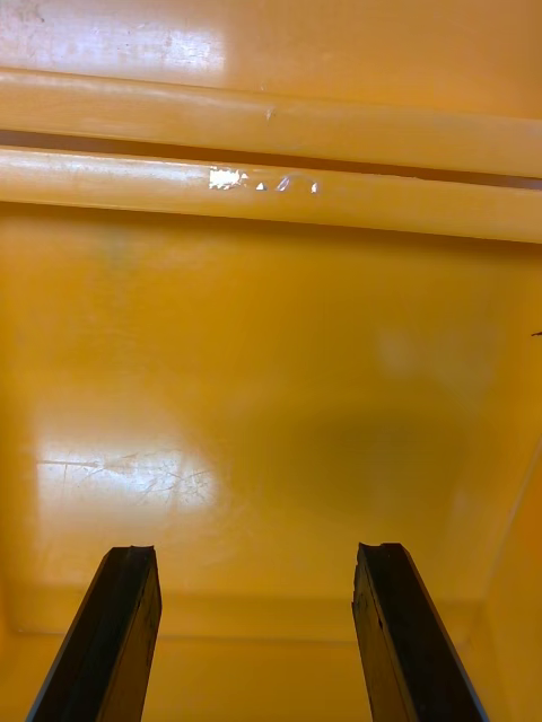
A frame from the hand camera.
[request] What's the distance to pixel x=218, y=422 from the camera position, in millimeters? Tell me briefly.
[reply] The z-distance from the camera to pixel x=218, y=422 is 227 mm.
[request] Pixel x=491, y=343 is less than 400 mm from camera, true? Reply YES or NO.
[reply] YES
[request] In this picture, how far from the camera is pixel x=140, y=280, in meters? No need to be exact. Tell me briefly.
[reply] Along the camera's viewing axis, pixel x=140, y=280 is 0.20 m out.
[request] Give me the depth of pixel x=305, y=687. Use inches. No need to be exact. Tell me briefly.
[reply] The camera is separated from pixel x=305, y=687 by 11 in.
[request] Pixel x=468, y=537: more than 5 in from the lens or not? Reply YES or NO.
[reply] YES
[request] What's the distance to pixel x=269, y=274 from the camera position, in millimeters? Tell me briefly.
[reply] In camera coordinates, pixel x=269, y=274 has a depth of 200 mm.
